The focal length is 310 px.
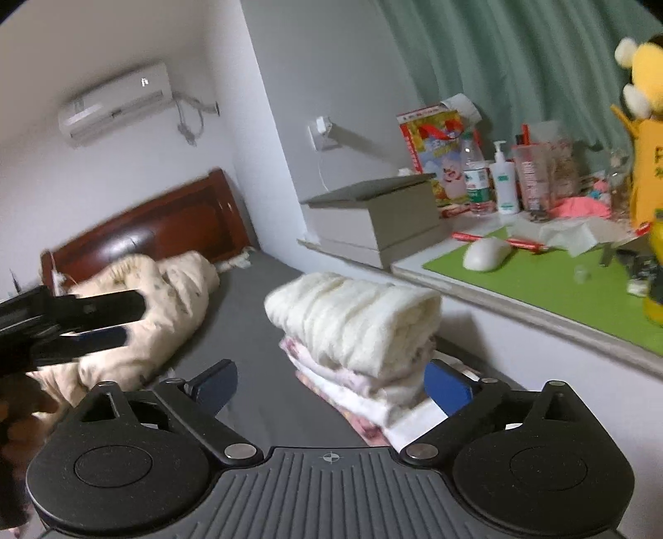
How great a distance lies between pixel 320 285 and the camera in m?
0.507

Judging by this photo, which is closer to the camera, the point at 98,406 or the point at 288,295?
the point at 98,406

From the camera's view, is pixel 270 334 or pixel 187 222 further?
pixel 187 222

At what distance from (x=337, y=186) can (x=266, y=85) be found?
445mm

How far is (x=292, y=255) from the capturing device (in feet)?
4.421

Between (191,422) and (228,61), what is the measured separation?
1622mm

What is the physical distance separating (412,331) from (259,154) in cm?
113.8

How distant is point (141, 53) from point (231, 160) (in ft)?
3.440

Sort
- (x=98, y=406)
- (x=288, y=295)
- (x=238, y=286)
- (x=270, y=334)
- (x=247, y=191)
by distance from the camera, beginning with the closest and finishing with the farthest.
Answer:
(x=98, y=406)
(x=288, y=295)
(x=270, y=334)
(x=238, y=286)
(x=247, y=191)

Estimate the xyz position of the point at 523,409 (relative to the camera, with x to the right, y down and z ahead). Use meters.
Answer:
(0.058, 0.037, 0.074)

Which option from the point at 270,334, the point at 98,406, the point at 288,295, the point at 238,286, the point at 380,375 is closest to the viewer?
the point at 98,406

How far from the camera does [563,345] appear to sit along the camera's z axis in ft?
1.008

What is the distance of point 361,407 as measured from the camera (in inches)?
15.62

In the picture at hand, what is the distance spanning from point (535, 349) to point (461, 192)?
24.52 inches

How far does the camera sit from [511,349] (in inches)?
15.95

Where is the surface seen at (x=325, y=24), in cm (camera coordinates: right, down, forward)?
(-1.8, -100.0, 87.0)

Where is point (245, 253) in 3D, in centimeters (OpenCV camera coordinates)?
(-52.0, -20.1, 182.7)

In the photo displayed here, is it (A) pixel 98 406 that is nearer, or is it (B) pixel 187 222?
(A) pixel 98 406

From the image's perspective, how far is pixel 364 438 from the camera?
40.6 cm

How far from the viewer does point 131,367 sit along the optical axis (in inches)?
27.65

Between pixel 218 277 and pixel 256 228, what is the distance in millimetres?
575

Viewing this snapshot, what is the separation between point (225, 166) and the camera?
194.2 centimetres

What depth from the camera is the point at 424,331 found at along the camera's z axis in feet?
1.316
